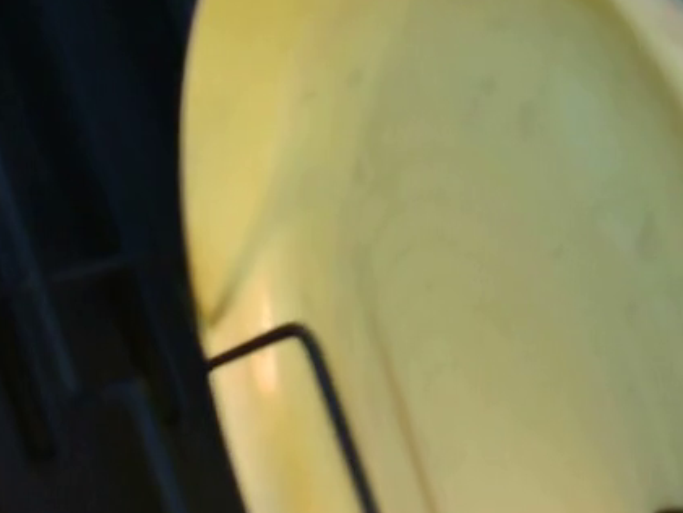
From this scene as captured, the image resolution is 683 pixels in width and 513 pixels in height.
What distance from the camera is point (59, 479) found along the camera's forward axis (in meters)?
0.24

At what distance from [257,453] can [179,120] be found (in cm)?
9.4

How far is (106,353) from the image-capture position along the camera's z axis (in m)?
0.25

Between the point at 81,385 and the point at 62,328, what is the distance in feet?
0.05

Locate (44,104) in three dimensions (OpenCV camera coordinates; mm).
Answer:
(-77, -39, 262)

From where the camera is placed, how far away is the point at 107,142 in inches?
10.45

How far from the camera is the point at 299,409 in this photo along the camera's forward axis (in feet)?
0.78

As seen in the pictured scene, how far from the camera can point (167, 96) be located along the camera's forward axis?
0.898ft

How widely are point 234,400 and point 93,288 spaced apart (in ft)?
0.15

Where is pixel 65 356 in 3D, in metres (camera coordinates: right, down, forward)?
(-0.069, 0.025, 0.248)

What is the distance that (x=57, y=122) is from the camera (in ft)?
0.86

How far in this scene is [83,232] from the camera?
257mm

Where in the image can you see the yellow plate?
(511, 320)

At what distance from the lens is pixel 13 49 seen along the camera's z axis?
263 millimetres

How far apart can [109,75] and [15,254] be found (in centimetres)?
5.5
